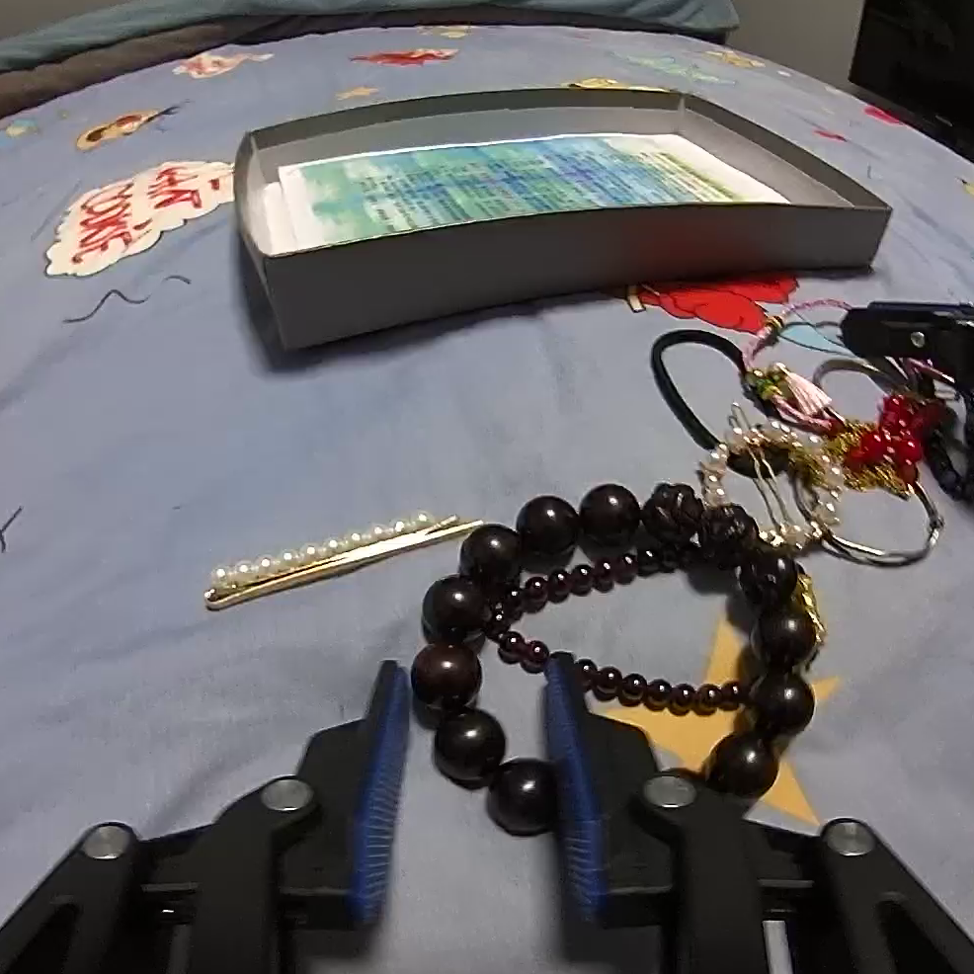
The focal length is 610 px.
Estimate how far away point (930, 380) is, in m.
0.18
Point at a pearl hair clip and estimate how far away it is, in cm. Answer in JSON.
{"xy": [332, 554], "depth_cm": 14.0}
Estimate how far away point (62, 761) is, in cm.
10.1
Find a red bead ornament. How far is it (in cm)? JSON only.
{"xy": [890, 436], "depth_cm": 15.6}
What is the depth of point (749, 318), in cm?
20.4
